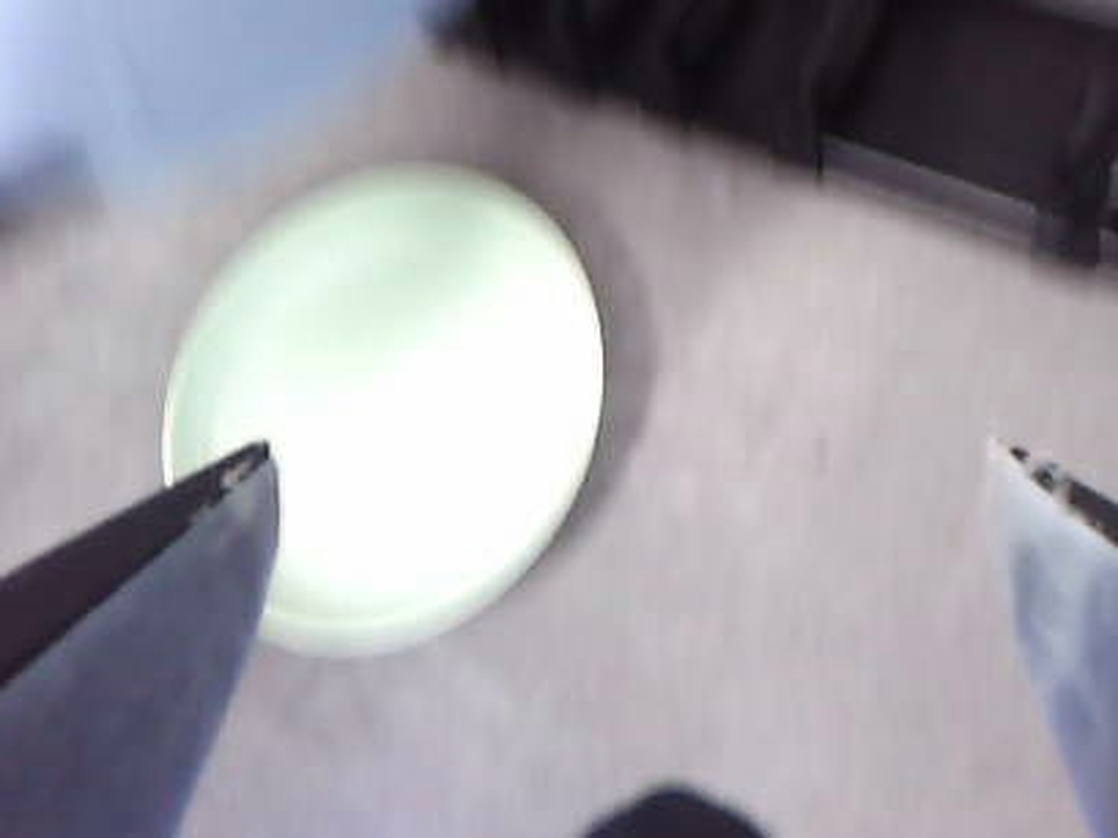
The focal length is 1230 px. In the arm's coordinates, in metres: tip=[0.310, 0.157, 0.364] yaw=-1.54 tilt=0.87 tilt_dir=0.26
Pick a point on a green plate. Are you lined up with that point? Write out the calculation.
Green plate: pixel (401, 335)
Spot straight below the gripper: (905, 750)
Error right in the picture ≈ -0.206 m
Error up in the picture ≈ 0.173 m
Picture right, in the arm's axes = (cos(yaw), sin(yaw)) = (cos(-1.54), sin(-1.54)) = (0.031, -1.000)
Picture up, in the arm's axes = (-sin(yaw), cos(yaw)) = (1.000, 0.031)
Move = error right * picture right + error up * picture up = -0.206 * (0.031, -1.000) + 0.173 * (1.000, 0.031) = (0.167, 0.211) m
New position = tip + move = (0.310, 0.157) + (0.167, 0.211) = (0.477, 0.368) m
Length of the move = sqrt(0.167^2 + 0.211^2) = 0.269 m
Lined up (within 0.02 m)? 0.269 >= 0.02, so no
